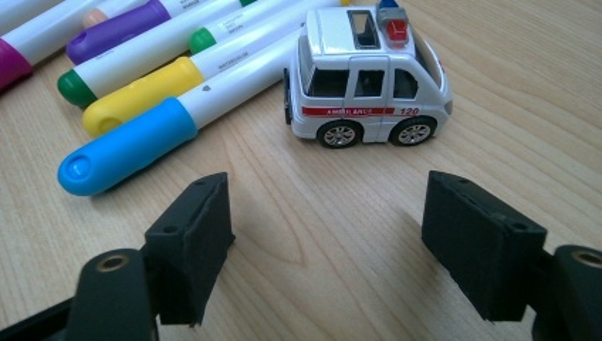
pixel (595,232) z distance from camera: 105 mm
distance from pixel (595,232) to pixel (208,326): 132 mm
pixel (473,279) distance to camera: 70 mm
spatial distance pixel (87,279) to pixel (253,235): 55 mm
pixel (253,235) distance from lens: 105 mm
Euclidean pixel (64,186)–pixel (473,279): 123 mm
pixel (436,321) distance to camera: 91 mm
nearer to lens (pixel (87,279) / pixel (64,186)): pixel (87,279)
